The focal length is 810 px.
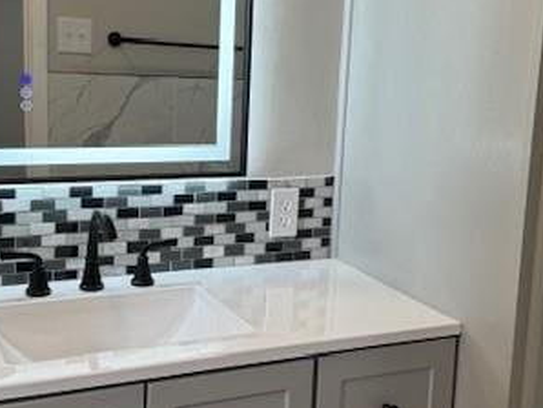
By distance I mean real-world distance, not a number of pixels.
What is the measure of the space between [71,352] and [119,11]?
686mm

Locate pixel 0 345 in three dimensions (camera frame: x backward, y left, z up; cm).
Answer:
(-139, 46, -24)

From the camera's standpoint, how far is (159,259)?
1754 millimetres

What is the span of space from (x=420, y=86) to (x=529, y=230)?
390 mm

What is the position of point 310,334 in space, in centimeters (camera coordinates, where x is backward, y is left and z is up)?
(-144, -7, -23)

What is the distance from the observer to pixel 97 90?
164 centimetres

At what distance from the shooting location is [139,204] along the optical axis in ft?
5.61

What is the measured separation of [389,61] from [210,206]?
501mm

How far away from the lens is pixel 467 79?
4.87ft

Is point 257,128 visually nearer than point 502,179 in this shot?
No

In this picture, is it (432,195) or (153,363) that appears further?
(432,195)

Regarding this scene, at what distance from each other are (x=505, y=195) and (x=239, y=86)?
65 centimetres

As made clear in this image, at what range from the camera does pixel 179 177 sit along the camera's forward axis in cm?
176

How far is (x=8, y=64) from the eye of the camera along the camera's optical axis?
154cm

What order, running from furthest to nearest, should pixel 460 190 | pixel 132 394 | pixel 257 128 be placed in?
pixel 257 128 > pixel 460 190 > pixel 132 394

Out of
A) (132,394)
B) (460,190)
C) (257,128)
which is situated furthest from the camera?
(257,128)

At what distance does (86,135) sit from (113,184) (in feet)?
0.39

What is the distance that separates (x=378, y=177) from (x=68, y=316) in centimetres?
71

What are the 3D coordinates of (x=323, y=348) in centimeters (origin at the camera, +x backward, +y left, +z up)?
(-141, -9, -25)

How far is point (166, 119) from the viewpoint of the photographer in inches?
67.6

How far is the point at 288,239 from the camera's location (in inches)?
74.6

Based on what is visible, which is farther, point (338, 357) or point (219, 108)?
point (219, 108)

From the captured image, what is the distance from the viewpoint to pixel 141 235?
5.66ft
